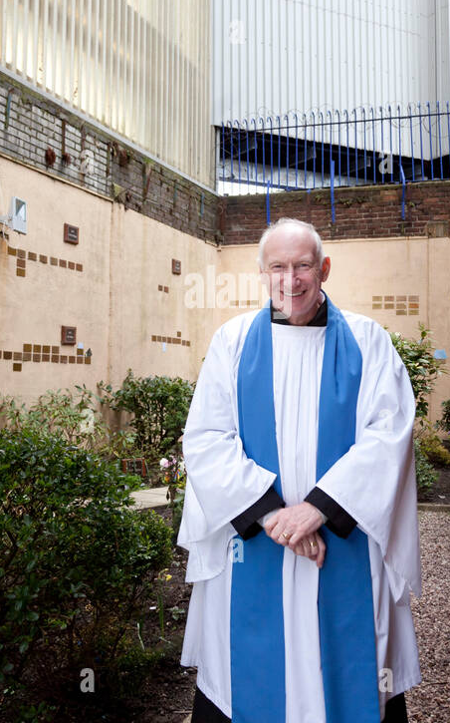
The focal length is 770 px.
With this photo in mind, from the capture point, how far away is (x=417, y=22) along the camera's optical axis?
1742 centimetres

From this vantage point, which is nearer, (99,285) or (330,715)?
(330,715)

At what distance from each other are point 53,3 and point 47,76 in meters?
1.02

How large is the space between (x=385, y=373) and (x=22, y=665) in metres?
1.58

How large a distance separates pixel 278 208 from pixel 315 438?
12.0 meters

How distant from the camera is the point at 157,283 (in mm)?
12418

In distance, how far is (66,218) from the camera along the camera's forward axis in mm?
9916

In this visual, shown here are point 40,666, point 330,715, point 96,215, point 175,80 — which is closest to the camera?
point 330,715

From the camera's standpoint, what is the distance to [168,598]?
5.25 meters

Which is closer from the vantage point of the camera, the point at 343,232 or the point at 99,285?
the point at 99,285

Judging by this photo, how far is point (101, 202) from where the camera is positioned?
10759 millimetres

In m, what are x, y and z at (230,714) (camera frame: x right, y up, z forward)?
(0.02, -1.13, 2.51)

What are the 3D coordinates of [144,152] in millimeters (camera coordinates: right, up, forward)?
(-1275, 3349, 12242)

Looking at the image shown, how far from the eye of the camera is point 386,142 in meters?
16.9

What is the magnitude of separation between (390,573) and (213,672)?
671mm

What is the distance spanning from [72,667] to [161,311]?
9.34 m

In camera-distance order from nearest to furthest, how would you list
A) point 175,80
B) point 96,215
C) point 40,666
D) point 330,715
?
point 330,715
point 40,666
point 96,215
point 175,80

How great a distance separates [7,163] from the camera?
8.78 m

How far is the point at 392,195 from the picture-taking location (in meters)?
13.4

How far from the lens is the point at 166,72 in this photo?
520 inches

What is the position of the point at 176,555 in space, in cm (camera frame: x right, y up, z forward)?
(-39, -157, 632)

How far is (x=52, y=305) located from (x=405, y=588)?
7.70 metres

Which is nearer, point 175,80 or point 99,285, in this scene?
point 99,285
